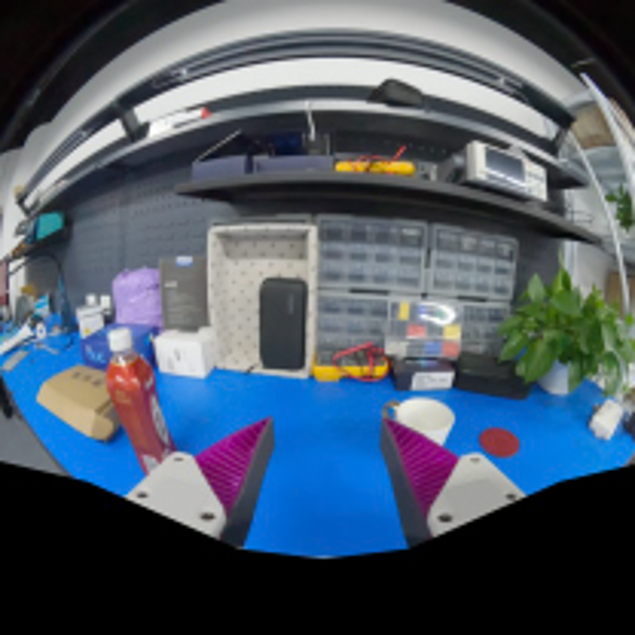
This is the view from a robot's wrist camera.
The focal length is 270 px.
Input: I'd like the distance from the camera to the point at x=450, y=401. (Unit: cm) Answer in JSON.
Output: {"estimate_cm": 51.8}
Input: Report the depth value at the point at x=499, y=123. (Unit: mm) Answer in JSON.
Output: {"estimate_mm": 551}
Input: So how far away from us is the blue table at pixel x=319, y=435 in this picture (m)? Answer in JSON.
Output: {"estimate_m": 0.429}
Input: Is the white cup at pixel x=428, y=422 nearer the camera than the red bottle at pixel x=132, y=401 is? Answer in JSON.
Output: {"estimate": false}
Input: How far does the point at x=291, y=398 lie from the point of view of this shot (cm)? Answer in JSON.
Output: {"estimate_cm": 54.3}
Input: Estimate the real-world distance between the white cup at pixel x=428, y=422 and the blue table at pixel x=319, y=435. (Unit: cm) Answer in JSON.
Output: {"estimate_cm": 18.6}
